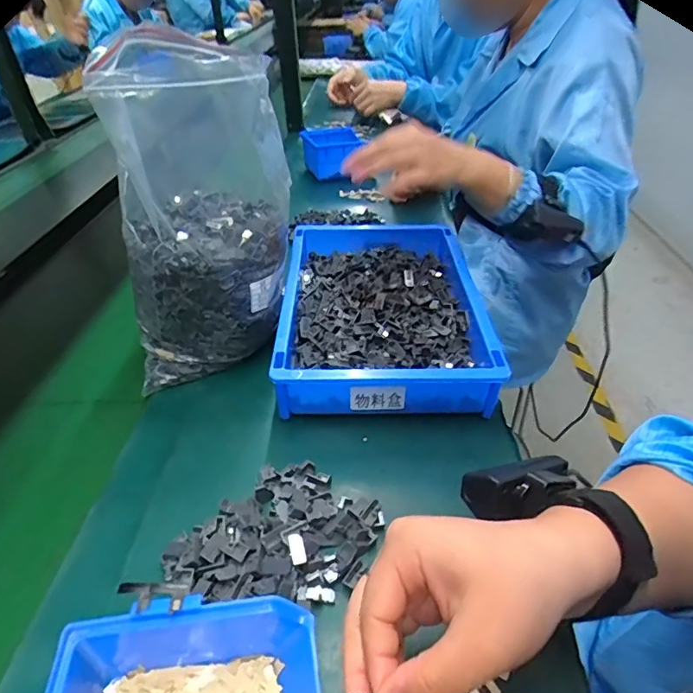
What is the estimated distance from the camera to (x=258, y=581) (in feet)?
1.073

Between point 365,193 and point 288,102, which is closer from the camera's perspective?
point 365,193

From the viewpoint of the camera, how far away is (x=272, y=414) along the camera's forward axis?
1.511 feet

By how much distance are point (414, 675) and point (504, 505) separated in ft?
0.384

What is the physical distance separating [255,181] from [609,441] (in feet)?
4.110

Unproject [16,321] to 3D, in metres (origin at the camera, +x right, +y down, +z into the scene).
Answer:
(-0.497, -0.037, 0.728)

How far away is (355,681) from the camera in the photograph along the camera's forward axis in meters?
0.219

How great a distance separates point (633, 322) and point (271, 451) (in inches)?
62.71

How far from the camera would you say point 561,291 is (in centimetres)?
84.0

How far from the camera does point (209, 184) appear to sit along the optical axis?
539 mm

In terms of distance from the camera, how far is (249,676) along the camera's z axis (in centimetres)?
29.1

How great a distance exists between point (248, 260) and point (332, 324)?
0.375ft

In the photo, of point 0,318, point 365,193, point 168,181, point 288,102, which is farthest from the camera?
point 288,102

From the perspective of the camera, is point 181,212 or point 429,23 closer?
point 181,212

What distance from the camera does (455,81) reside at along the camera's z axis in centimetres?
125.1

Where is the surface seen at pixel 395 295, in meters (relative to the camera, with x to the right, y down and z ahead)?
(0.056, -0.059, 0.556)

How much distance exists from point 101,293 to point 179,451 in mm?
507

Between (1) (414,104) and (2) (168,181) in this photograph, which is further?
(1) (414,104)

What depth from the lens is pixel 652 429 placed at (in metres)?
0.329

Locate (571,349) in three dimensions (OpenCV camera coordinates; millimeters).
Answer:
(766, 11, 1646)

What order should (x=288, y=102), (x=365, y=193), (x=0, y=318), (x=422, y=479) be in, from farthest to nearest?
(x=288, y=102) > (x=365, y=193) > (x=0, y=318) > (x=422, y=479)

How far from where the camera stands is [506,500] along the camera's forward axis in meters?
0.287

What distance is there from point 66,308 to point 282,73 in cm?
76.4
